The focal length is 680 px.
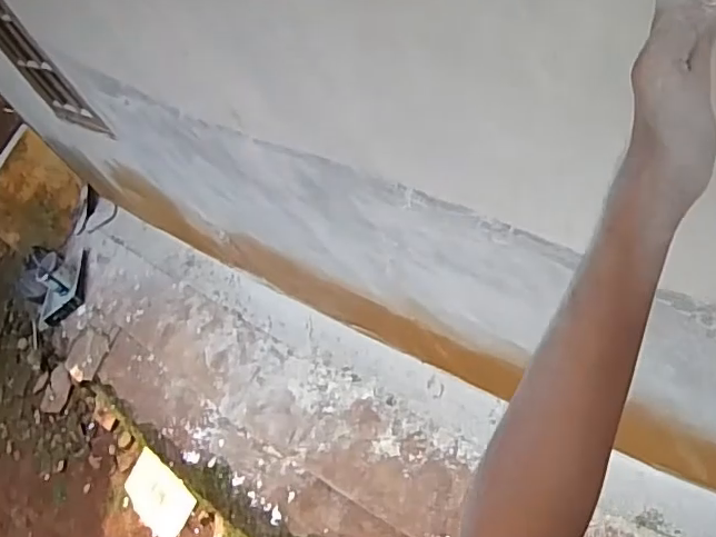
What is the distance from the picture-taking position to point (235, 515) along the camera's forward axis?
2.158 metres

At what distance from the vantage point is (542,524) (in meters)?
0.338

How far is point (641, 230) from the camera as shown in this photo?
0.309 meters

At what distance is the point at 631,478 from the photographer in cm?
156.7

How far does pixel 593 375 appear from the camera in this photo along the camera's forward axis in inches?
12.84

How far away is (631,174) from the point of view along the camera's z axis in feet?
1.020

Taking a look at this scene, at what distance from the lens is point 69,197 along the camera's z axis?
151.14 inches

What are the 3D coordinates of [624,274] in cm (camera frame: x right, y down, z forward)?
(13.1, 0.2, 31.8)

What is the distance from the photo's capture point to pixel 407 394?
1.972 m

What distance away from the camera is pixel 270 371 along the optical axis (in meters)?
2.349
